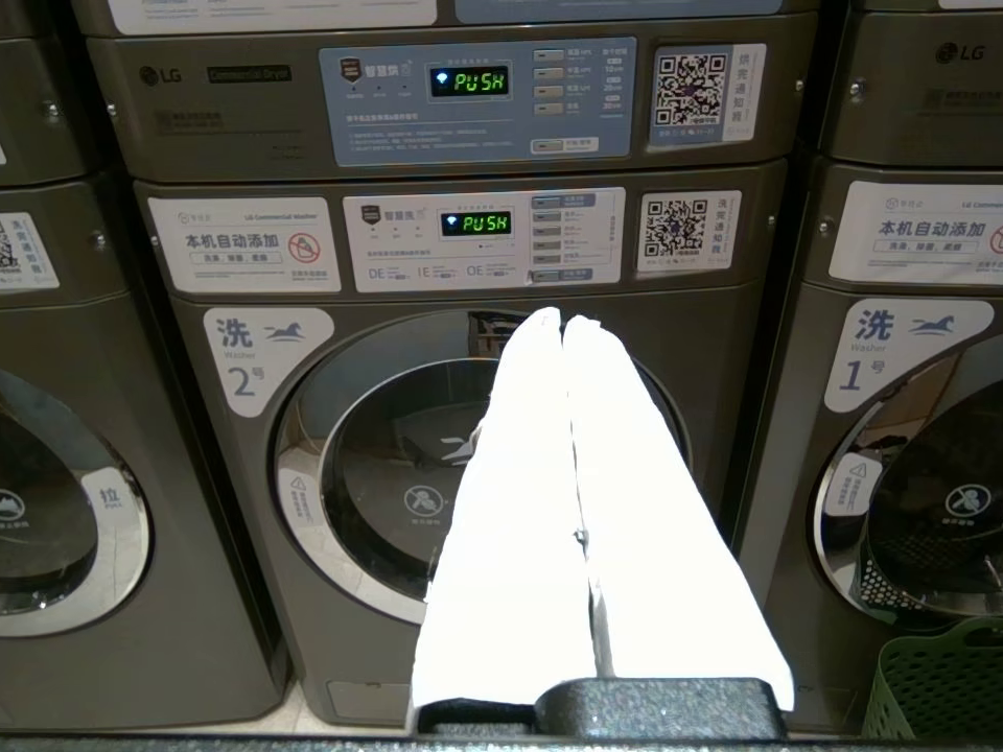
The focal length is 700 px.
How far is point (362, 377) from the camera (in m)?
0.817
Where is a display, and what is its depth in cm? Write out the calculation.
Location: (453, 81)
Edges: (431, 82), (508, 80)
Span in the image = sqrt((508 - 431)**2 + (82 - 80)**2) = 77 px
Actual span ~ 6.9 cm
Distance = focal length * actual span / span in the image = 700 * 6.9 / 77 = 62.7 cm
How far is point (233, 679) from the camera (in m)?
1.189
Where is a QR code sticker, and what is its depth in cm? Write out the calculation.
Location: (691, 74)
Edges: (691, 54), (691, 124)
Span in the image = 124 - 54 = 70 px
Actual span ~ 6.0 cm
Distance = focal length * actual span / span in the image = 700 * 6.0 / 70 = 60.0 cm
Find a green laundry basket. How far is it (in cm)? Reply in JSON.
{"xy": [1002, 680], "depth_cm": 103.0}
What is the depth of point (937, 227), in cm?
68.7
